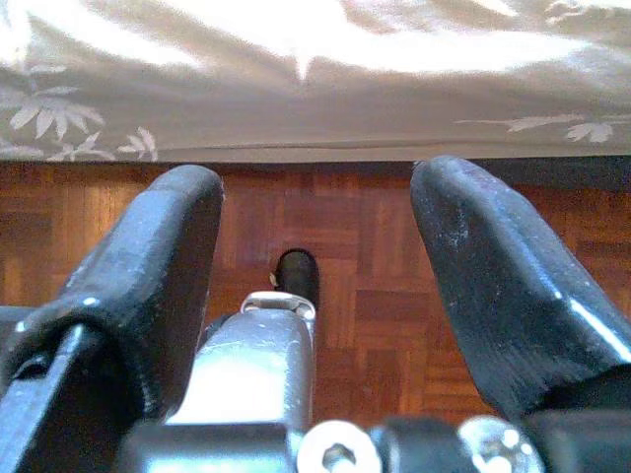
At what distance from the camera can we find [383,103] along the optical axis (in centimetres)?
31.1

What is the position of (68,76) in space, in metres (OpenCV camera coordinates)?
(-0.191, -0.124, 0.308)

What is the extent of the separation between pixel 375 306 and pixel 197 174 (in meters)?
0.638

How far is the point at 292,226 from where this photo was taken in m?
0.676

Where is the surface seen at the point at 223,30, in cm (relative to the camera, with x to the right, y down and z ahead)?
(-6.0, -13.9, 26.6)

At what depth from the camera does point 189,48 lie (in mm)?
277

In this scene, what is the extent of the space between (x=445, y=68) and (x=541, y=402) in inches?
10.40

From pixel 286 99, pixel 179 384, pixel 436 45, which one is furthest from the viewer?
pixel 286 99

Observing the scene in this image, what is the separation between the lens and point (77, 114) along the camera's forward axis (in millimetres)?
378

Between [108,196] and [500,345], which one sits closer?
[500,345]

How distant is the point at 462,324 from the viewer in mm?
77

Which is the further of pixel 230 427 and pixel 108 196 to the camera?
pixel 108 196

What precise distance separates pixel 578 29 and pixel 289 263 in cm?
50.6

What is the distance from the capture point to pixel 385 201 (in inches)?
26.57

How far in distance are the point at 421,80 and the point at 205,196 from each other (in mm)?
248

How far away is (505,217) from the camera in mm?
65

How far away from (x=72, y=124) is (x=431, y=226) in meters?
0.427

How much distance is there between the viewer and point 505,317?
0.209 feet

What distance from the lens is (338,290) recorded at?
2.247ft

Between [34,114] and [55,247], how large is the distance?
376 millimetres

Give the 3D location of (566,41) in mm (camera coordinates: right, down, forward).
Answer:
(170, -127, 257)

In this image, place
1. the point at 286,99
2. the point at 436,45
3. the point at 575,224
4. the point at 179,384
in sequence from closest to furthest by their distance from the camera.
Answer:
1. the point at 179,384
2. the point at 436,45
3. the point at 286,99
4. the point at 575,224

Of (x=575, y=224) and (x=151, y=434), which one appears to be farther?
(x=575, y=224)
